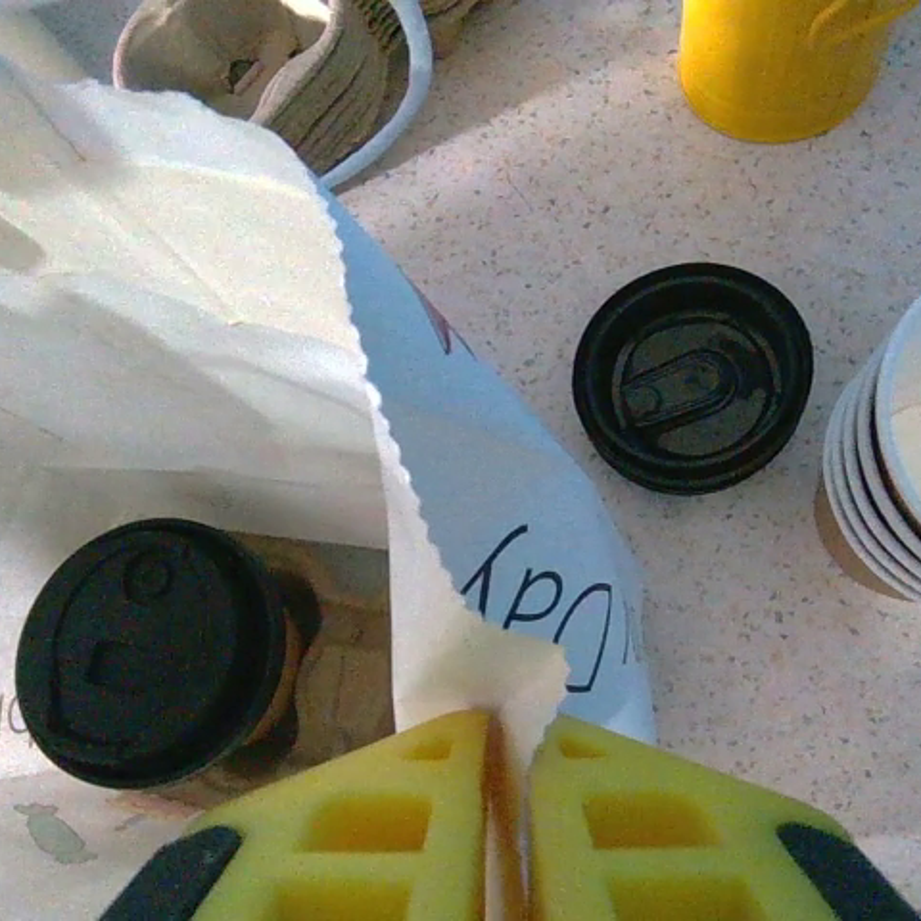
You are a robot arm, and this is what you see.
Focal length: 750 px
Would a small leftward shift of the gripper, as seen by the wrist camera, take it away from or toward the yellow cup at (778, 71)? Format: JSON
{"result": "away from"}
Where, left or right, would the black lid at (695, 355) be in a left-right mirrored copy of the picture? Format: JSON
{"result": "left"}
